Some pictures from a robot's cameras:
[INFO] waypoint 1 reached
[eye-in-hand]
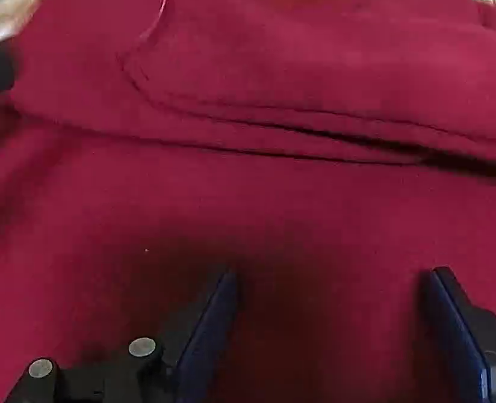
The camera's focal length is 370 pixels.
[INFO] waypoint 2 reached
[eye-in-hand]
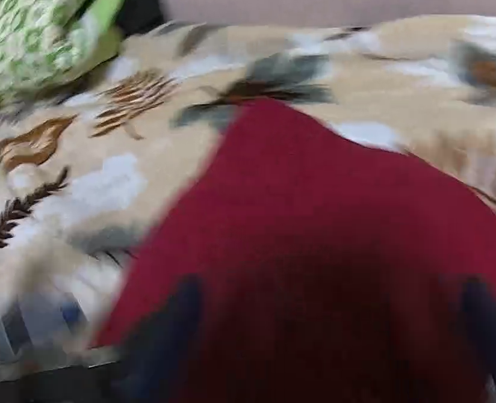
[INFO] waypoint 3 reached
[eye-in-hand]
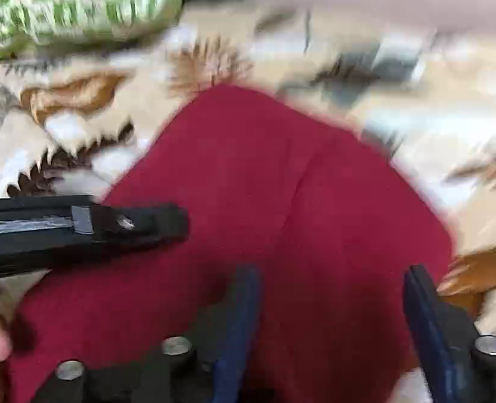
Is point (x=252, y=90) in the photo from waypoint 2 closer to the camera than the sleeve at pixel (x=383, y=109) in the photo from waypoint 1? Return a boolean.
False

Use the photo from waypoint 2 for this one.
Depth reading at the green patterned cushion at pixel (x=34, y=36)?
41.4 centimetres

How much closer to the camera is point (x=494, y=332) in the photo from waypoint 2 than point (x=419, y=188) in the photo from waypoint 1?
4.8 centimetres

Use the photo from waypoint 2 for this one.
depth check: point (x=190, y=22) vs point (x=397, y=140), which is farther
Point (x=190, y=22)

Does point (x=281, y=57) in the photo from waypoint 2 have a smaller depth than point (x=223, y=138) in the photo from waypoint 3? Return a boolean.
False

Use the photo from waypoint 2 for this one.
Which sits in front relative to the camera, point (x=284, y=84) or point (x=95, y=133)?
Point (x=284, y=84)

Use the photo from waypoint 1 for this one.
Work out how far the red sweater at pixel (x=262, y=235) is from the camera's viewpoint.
12.9 centimetres

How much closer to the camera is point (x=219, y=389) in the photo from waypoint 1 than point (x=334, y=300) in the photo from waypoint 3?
5.3 centimetres

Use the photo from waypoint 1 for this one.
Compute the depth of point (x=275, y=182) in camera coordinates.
14.1 centimetres

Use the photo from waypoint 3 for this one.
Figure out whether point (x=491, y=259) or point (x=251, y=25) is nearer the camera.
Point (x=491, y=259)

